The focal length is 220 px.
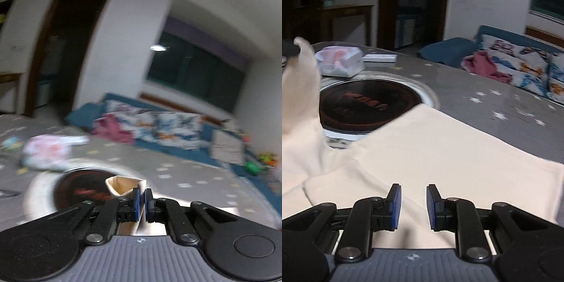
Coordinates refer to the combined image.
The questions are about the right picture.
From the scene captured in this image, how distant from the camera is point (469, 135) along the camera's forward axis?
345 mm

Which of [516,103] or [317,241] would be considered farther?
[516,103]

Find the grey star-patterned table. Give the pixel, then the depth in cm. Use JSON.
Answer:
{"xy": [516, 103], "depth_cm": 48.7}

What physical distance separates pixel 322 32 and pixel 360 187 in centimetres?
215.4

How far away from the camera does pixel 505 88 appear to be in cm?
56.0

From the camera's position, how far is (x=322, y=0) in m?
2.297

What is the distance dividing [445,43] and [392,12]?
4.288ft

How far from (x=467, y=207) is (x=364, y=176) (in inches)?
6.77

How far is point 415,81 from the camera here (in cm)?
52.5

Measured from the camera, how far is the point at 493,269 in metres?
0.051

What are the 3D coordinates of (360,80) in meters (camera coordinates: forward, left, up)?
(0.511, 0.153, 0.150)

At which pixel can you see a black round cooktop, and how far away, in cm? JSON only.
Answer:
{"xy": [366, 103], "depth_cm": 41.9}

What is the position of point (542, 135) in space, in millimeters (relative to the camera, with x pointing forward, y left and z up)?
(386, -237, 10)

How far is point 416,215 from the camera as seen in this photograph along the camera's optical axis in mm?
211

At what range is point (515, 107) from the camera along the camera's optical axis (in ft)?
1.536

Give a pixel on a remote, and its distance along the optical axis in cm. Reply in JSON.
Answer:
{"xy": [379, 58], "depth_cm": 62.1}

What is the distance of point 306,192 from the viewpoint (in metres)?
0.214

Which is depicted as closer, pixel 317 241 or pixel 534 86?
pixel 317 241

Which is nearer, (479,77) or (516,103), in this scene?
(516,103)

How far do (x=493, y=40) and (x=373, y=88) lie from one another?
1.543 metres

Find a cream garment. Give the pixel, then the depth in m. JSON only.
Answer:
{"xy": [442, 150], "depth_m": 0.311}
